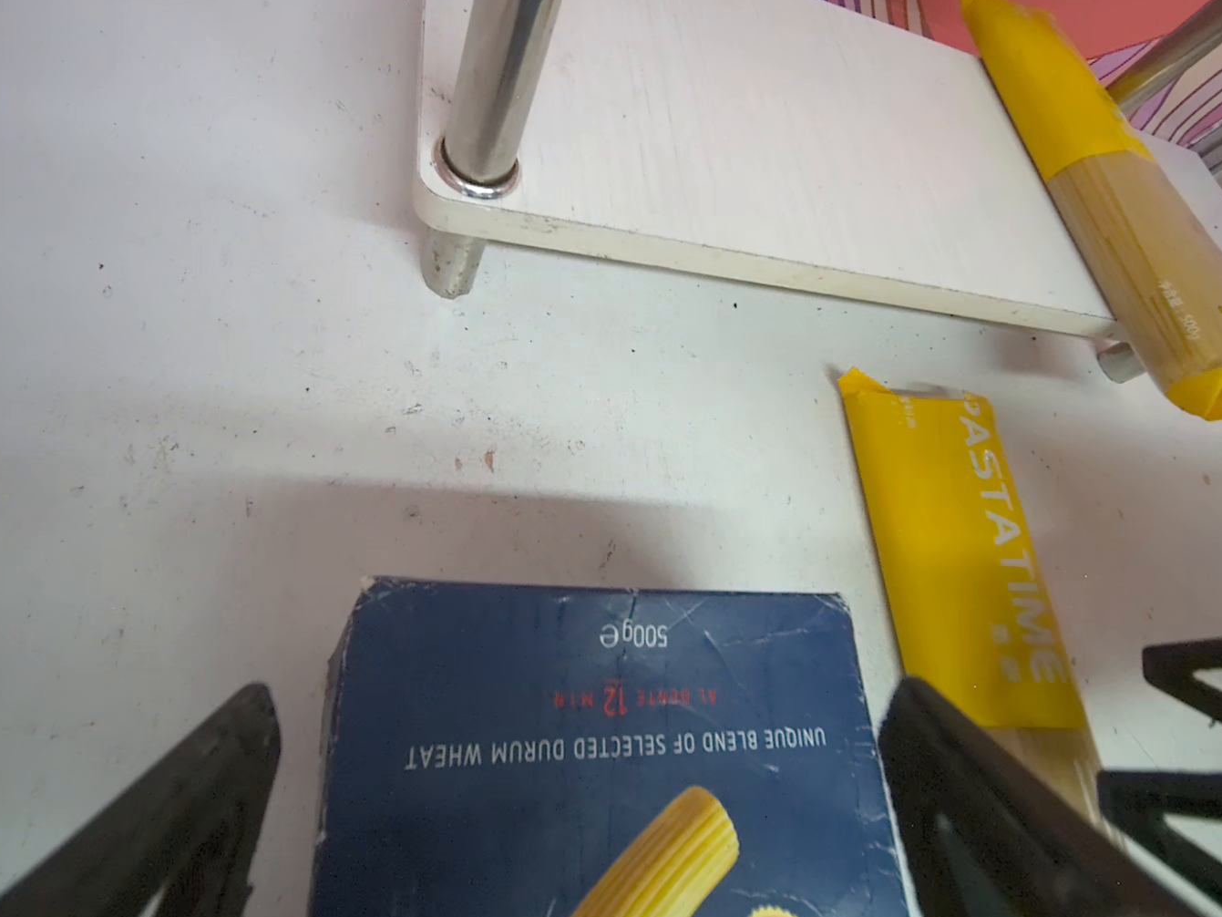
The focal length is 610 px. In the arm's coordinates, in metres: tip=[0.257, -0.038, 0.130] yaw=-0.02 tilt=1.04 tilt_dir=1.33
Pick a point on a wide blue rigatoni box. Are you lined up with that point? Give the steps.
Wide blue rigatoni box: pixel (598, 757)
Where the gripper would land if it went straight down: (490, 739)
Error right in the picture ≈ 0.026 m
Error up in the picture ≈ -0.003 m
Picture right, in the arm's axes = (cos(yaw), sin(yaw)) = (cos(-0.02), sin(-0.02)) = (1.000, -0.020)
Picture up, in the arm's axes = (-sin(yaw), cos(yaw)) = (0.020, 1.000)
Move = error right * picture right + error up * picture up = 0.026 * (1.000, -0.020) + (-0.003) * (0.020, 1.000) = (0.026, -0.004) m
Target = tip + move = (0.257, -0.038) + (0.026, -0.004) = (0.283, -0.042) m
Distance to move = sqrt(0.026^2 + (-0.004)^2) = 0.026 m
Lined up (within 0.02 m)? 0.026 >= 0.02, so no
